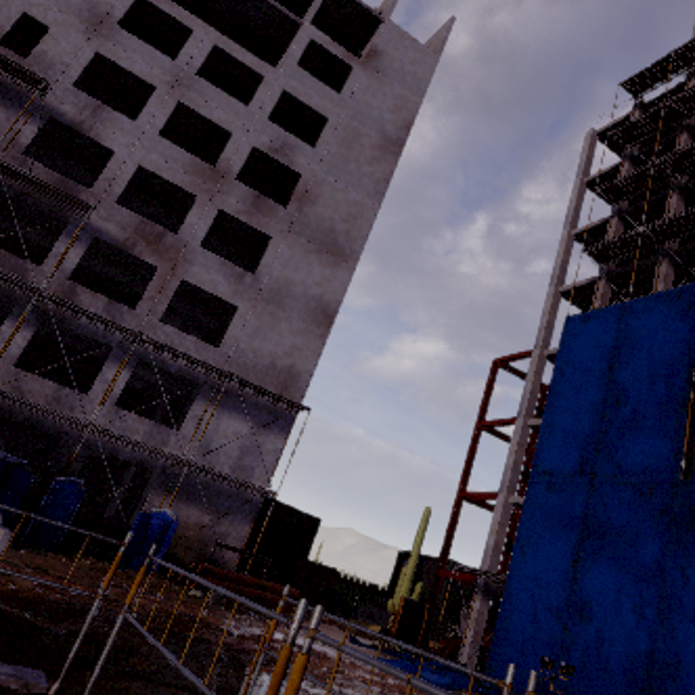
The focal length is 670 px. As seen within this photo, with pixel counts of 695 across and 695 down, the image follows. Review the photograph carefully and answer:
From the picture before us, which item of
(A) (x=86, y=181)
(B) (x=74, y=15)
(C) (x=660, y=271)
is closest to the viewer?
(C) (x=660, y=271)

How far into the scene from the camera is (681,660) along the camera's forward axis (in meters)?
19.8

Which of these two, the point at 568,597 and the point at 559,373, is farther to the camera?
the point at 559,373

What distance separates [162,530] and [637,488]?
18158 millimetres

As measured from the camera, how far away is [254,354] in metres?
33.1

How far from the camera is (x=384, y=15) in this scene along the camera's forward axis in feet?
132

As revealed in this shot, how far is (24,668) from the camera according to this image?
7.49 metres

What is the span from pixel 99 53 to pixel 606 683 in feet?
109

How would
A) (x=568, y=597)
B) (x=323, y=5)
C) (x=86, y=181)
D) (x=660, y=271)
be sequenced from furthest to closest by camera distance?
1. (x=323, y=5)
2. (x=86, y=181)
3. (x=660, y=271)
4. (x=568, y=597)

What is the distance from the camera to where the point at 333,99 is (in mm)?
37027

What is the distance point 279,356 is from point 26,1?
19.5 meters

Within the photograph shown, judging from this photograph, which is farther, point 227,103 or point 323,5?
point 323,5

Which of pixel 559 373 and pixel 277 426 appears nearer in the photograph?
pixel 559 373

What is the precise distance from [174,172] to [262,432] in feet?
42.4

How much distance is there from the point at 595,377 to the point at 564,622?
31.8 feet

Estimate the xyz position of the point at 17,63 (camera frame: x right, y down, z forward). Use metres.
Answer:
(-13.25, -11.83, 28.83)

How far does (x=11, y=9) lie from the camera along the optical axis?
30697 mm

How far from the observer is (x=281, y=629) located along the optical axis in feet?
76.5

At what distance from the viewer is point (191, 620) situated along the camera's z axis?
18062mm

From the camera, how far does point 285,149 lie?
35.3 metres

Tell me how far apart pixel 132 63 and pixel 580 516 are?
1126 inches

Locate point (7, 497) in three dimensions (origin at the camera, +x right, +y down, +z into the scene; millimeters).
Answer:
(-10925, 4697, 25054)

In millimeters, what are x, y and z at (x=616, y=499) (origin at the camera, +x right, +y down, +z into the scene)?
(10092, 5555, 24380)
